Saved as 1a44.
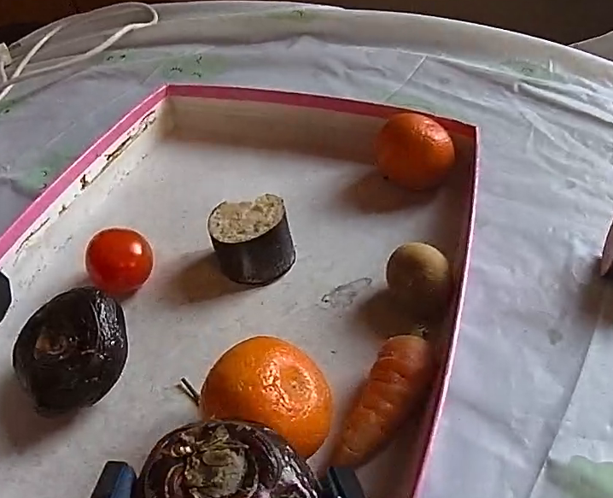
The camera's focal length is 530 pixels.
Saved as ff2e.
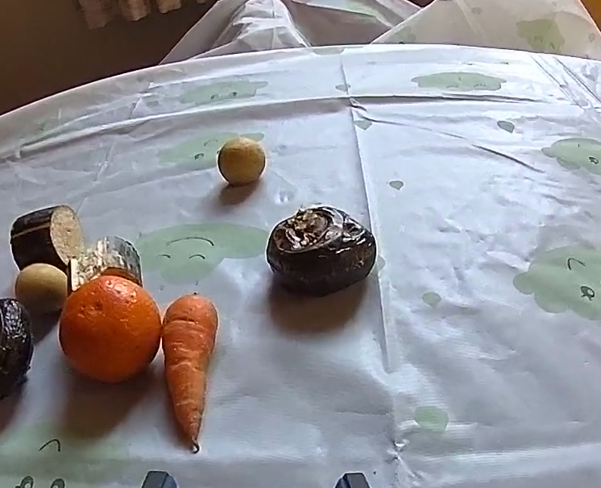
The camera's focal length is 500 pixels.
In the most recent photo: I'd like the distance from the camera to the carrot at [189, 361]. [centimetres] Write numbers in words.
sixteen centimetres
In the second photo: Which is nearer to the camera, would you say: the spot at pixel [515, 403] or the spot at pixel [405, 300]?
the spot at pixel [515, 403]
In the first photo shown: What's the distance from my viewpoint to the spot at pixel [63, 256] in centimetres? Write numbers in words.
twenty-four centimetres
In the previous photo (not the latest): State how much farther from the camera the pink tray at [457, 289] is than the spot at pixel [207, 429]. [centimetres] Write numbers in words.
seven centimetres
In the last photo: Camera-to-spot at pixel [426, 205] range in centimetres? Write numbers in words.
twenty-four centimetres
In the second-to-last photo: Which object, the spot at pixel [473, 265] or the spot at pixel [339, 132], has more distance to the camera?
the spot at pixel [339, 132]
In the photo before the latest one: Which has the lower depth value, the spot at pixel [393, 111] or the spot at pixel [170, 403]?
the spot at pixel [170, 403]
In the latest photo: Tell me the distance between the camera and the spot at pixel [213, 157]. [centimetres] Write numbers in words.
thirty centimetres
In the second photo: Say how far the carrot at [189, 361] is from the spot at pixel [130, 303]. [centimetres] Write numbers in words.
three centimetres
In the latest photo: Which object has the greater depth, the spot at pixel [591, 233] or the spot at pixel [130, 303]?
the spot at pixel [591, 233]
